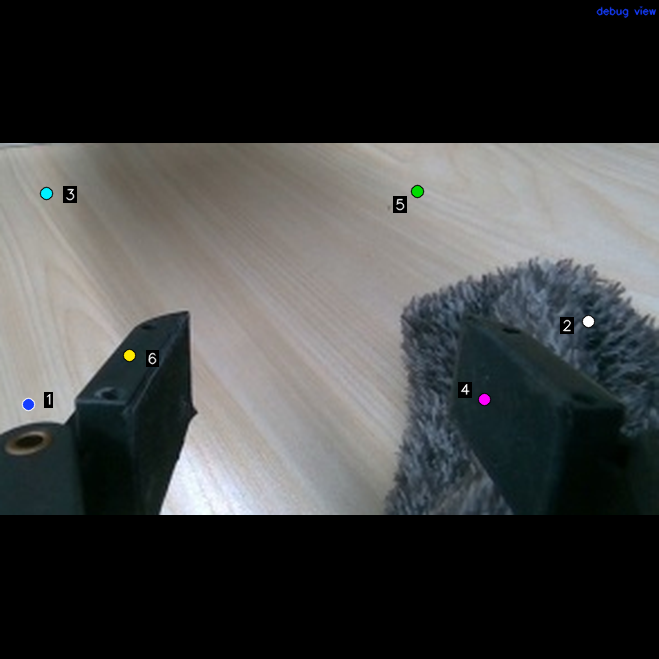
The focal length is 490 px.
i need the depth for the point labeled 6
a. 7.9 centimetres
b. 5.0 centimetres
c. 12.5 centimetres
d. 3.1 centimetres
a
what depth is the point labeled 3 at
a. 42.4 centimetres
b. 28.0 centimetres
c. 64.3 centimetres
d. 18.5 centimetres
b
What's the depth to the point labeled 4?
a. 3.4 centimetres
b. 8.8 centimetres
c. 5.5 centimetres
b
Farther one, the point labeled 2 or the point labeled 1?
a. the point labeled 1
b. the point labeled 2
a
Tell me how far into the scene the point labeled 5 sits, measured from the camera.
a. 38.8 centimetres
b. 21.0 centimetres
b
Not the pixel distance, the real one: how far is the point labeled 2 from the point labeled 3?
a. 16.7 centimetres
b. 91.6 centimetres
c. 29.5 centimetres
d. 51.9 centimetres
c
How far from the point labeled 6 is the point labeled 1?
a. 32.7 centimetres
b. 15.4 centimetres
b
